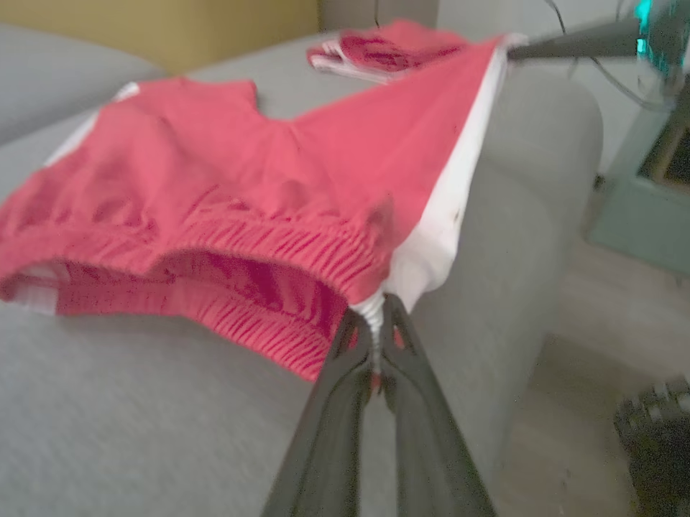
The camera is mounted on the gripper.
1. the point at (517, 235) further from lens than the point at (57, 416)
Yes or no?
Yes
2. In three-dimensional space, how far apart are the point at (57, 416) and the point at (181, 372)?
Going straight from the point at (57, 416) to the point at (181, 372) covers 5.1 cm.
3. How far does the point at (440, 261) lie from the point of view of this shot?
The z-distance from the camera to the point at (440, 261) is 13.9 cm.
